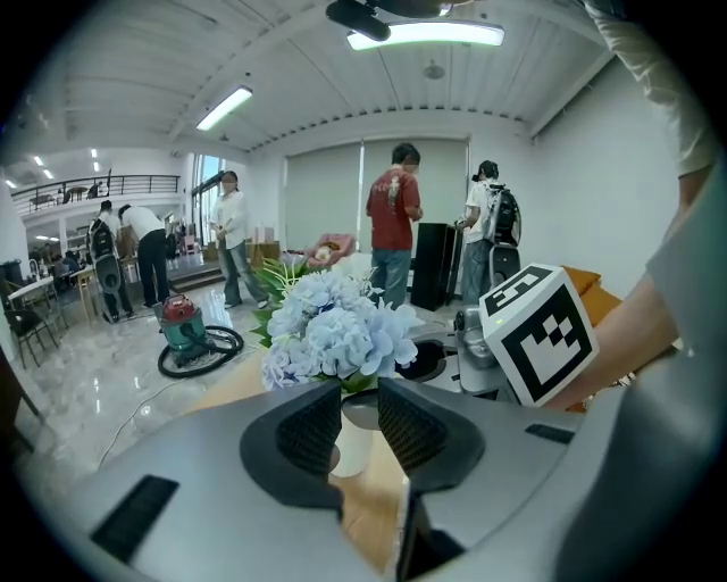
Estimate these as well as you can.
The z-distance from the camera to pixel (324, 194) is 298 cm.
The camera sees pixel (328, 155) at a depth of 274 cm.
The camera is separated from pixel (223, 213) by 143 cm.
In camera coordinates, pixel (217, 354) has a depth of 103 cm.
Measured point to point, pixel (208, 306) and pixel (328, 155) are 325 cm apart.
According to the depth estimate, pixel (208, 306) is 178 cm from the camera.
